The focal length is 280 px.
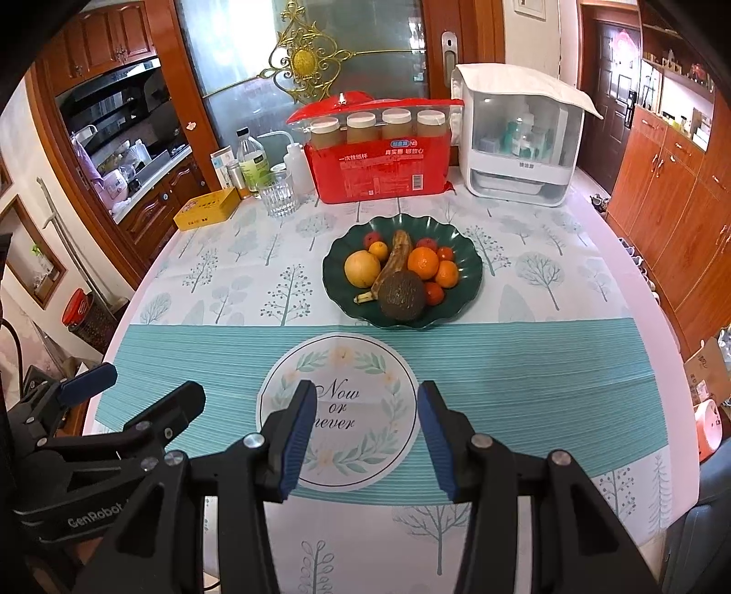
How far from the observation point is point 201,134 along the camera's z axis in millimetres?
576

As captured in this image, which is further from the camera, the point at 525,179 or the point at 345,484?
the point at 525,179

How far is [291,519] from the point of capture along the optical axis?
0.787 ft

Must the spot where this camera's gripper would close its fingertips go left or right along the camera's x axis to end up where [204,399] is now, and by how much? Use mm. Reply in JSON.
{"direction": "left", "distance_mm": 88}

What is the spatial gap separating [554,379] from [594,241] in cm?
36.8

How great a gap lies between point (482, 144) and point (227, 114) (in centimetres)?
67.0

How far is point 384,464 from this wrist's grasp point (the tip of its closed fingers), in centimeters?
19.2

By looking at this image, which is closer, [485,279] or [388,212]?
[485,279]

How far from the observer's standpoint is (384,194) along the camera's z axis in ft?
1.838

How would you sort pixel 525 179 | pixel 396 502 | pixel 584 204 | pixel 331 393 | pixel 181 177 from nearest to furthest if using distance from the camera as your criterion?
pixel 396 502, pixel 331 393, pixel 525 179, pixel 584 204, pixel 181 177

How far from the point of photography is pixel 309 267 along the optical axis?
0.466 m

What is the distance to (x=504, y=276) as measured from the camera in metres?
0.403

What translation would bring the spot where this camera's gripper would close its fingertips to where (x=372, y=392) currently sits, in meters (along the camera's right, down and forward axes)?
(0.006, 0.057, 0.195)

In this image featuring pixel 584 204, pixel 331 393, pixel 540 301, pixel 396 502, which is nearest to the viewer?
pixel 396 502

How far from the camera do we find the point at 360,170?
502mm

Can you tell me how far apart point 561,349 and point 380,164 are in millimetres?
457

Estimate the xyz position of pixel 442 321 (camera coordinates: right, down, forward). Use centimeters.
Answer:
(10.4, 1.0, 37.1)

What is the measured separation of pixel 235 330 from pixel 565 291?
53.6 cm

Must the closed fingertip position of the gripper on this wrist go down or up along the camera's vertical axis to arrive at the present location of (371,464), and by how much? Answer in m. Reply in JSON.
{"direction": "down", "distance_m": 0.127}

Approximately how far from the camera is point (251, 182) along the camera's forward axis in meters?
0.623

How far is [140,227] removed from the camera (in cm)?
110.1

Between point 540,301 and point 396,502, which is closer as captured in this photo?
point 396,502

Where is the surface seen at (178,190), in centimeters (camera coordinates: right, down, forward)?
(-122.5, -81.0, 138.6)

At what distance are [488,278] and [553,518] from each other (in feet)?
1.321

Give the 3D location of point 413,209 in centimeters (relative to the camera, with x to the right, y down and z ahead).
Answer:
(9.7, -21.6, 53.7)

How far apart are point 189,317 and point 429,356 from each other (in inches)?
16.39

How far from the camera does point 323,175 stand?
0.512 meters
